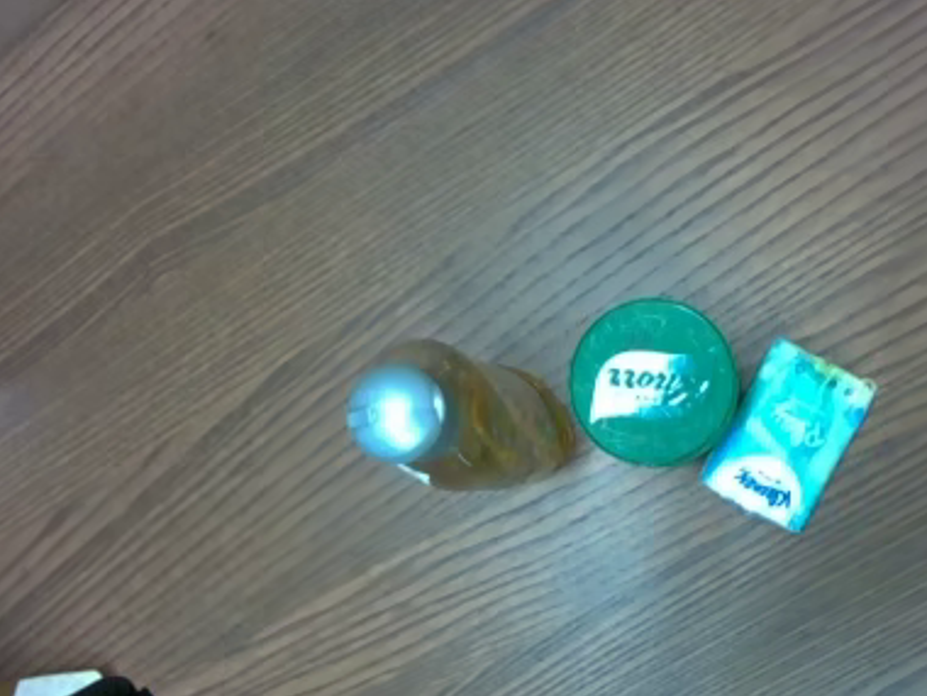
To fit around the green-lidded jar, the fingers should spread 0.06 m.
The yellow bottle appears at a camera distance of 0.24 m.
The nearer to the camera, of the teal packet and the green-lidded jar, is the green-lidded jar.
